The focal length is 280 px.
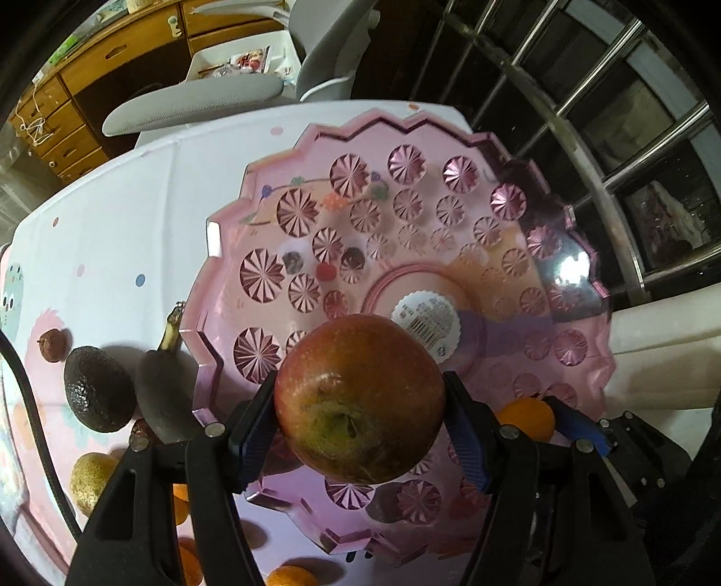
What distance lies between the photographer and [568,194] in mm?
265

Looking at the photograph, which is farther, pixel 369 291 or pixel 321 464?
pixel 369 291

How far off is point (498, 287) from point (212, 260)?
0.202m

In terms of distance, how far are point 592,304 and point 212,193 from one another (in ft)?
1.051

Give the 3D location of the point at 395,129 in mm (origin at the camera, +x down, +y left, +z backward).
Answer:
(-118, -24, -157)

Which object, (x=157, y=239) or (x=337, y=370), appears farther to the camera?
(x=157, y=239)

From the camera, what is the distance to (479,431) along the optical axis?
76 mm

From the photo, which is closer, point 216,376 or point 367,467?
point 367,467

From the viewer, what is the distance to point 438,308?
196 mm

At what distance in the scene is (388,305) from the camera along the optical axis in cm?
19.3

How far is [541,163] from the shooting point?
29.0cm

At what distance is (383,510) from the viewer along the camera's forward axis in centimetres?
16.3

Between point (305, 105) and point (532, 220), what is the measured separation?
9.59 inches

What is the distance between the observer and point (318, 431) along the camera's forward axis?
0.079 m

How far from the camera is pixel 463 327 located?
0.198 m

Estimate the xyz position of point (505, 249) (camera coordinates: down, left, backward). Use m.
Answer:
(-0.045, -0.118, -0.198)

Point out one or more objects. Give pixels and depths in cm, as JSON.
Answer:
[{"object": "apple", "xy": [361, 399], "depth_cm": 7.8}, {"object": "bowl", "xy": [451, 226], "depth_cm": 20.0}, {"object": "grey padded chair", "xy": [194, 102], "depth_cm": 20.0}, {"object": "round white barcode label", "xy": [426, 318], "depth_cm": 19.3}]

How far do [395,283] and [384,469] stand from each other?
13.7 cm
